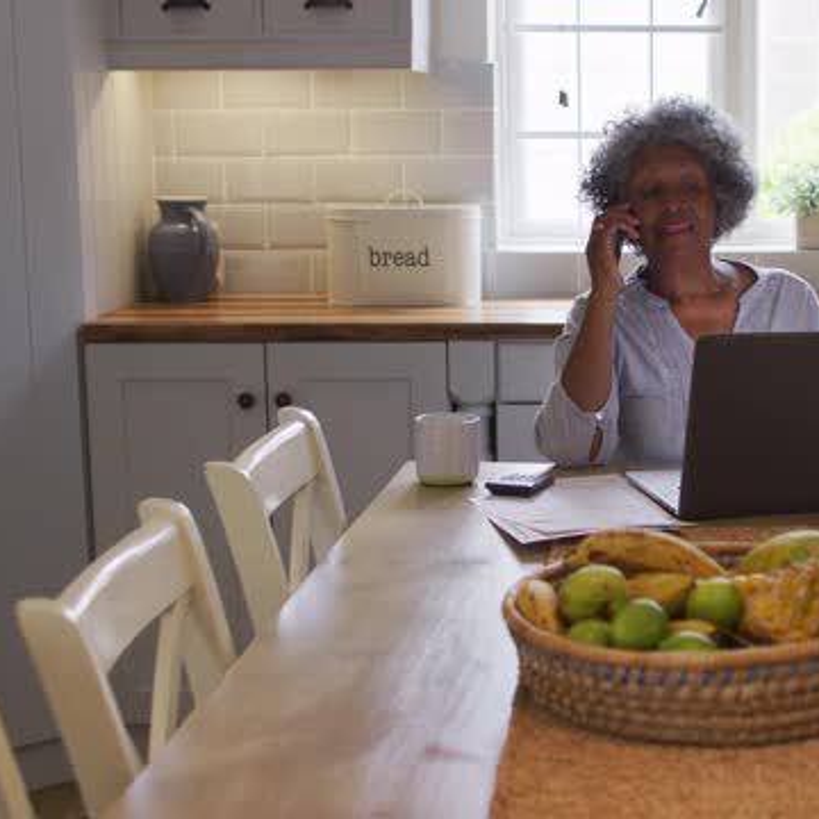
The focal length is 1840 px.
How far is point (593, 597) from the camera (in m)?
1.558
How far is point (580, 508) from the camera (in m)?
2.373
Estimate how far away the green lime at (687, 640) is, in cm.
147.9
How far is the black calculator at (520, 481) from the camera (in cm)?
251.2
